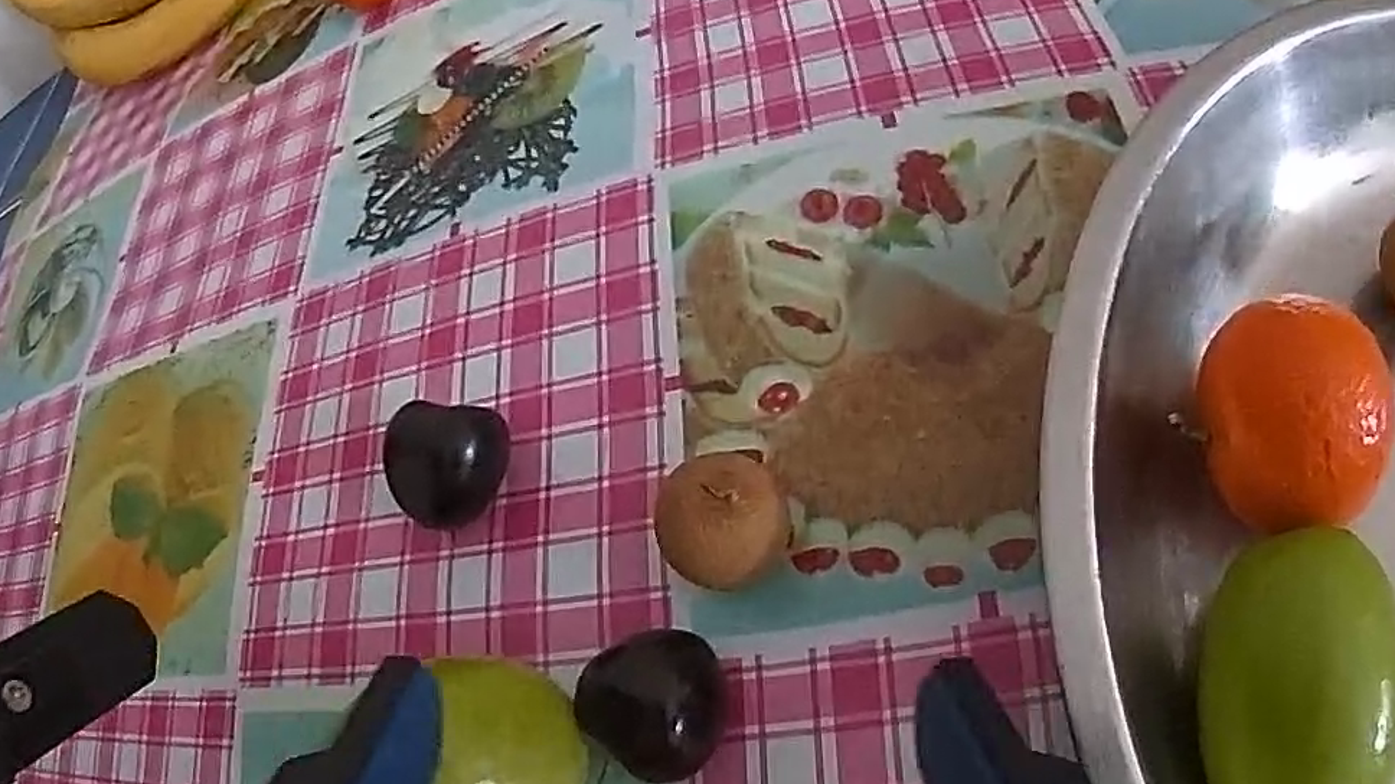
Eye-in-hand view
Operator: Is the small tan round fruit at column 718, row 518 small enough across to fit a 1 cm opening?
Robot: No.
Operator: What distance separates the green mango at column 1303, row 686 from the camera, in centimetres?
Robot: Its depth is about 10.0 cm.
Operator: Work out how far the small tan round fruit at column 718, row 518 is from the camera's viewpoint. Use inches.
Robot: 6.1 in from the camera.
